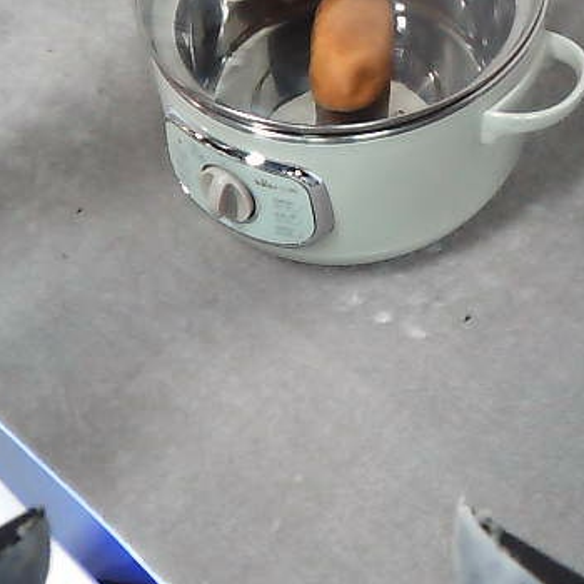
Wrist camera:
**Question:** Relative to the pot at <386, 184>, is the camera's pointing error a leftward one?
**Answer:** yes

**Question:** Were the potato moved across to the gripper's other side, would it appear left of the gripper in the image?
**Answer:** yes

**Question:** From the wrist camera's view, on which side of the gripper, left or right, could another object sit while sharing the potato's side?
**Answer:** right

